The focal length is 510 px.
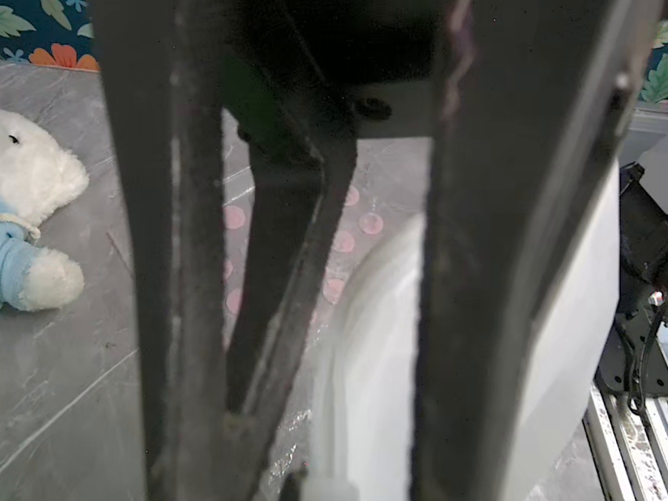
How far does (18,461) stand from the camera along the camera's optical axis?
1.224 ft

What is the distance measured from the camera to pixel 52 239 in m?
0.476

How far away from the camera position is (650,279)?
1.376ft

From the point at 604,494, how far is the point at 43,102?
2.221ft

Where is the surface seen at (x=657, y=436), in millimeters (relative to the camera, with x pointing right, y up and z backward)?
(272, -145, -447)

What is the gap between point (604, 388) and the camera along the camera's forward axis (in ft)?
1.511

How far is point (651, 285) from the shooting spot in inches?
17.14

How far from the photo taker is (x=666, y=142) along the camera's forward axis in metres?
0.371

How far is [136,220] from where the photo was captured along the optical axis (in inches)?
2.90

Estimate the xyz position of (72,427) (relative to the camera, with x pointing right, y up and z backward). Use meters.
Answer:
(-0.199, -0.124, -0.391)

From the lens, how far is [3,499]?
14.13 inches

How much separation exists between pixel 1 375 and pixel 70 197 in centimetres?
16.0

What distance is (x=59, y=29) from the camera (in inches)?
25.14

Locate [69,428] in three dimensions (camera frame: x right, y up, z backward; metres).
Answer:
(-0.201, -0.124, -0.389)

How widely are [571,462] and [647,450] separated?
68 millimetres
